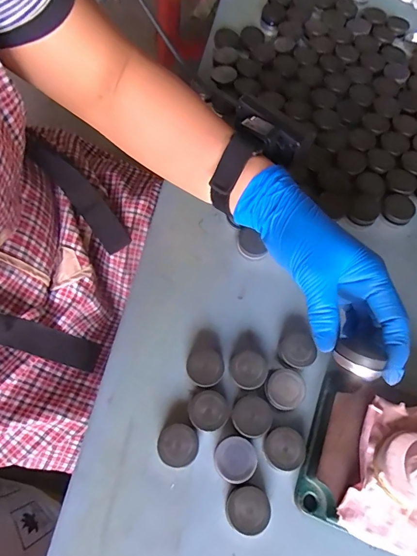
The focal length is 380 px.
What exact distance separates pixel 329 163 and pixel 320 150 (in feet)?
0.066

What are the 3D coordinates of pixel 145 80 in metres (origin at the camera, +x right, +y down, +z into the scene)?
(-0.055, -0.173, 0.337)

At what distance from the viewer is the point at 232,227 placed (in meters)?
0.406

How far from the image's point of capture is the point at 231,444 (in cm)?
30.8

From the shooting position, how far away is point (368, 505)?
28.0 centimetres

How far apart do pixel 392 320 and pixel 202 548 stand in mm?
219

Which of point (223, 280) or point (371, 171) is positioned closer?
point (223, 280)

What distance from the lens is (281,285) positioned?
1.251 ft

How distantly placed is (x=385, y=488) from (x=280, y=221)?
208mm

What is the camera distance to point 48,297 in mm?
424

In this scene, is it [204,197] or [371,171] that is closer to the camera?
[204,197]

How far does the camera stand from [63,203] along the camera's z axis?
0.438 metres

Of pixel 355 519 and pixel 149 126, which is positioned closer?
pixel 355 519

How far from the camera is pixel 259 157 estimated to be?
310 mm

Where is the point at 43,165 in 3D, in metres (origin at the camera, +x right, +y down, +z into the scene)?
(-0.185, -0.125, 0.430)

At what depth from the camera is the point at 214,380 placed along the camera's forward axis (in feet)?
1.076

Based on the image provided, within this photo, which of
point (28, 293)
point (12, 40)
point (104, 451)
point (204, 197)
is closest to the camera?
point (12, 40)

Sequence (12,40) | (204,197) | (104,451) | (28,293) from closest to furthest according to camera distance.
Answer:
(12,40) → (104,451) → (204,197) → (28,293)

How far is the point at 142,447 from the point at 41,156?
0.322m

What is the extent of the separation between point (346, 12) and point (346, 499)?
60.6 centimetres

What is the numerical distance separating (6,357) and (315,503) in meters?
0.321

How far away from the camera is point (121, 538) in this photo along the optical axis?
0.290m

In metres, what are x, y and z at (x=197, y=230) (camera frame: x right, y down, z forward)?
(-0.011, -0.050, 0.403)
